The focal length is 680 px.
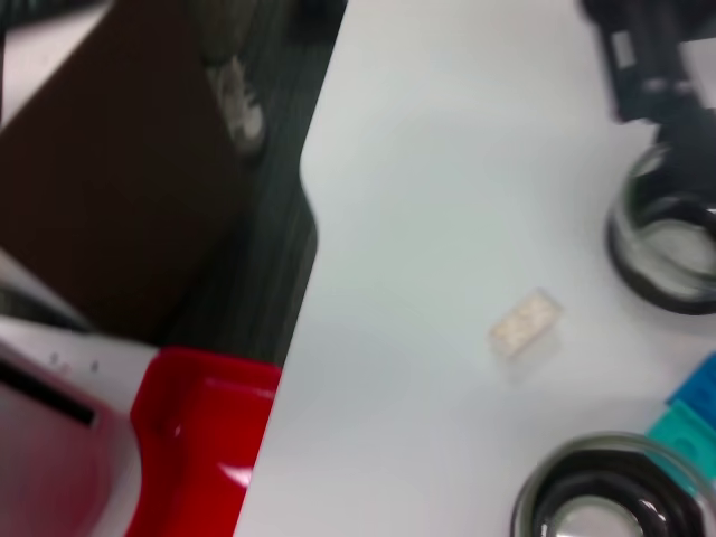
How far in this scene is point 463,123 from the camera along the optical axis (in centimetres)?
39.9

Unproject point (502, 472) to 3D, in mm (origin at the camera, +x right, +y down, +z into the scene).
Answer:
(63, 92, 311)

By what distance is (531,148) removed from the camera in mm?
387

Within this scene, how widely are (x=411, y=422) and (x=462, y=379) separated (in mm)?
33

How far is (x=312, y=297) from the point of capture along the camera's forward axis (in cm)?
35.8

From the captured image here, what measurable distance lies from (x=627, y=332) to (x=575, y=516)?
0.302ft

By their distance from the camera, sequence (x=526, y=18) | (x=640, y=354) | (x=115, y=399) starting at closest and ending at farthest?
(x=640, y=354)
(x=526, y=18)
(x=115, y=399)

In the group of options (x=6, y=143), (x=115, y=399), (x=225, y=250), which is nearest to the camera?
(x=6, y=143)

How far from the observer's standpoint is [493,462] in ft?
1.027

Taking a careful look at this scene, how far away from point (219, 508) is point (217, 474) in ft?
0.133

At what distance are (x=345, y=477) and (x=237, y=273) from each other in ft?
3.055

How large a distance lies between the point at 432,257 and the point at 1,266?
0.769m

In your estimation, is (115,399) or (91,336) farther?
(91,336)

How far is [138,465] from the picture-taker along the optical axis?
2.481 ft

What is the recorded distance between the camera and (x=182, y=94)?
95.6 cm

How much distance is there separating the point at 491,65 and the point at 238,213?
0.866 m

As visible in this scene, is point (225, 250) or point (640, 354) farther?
point (225, 250)

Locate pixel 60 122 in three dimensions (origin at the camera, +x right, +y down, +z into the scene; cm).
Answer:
(-34.7, -17.0, 78.2)

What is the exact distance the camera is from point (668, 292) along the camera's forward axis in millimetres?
322

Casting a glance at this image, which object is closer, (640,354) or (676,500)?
(676,500)

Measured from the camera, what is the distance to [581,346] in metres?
0.333

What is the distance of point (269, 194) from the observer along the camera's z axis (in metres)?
1.283

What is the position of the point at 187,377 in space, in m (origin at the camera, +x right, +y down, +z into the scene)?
(-0.231, 0.138, 0.883)
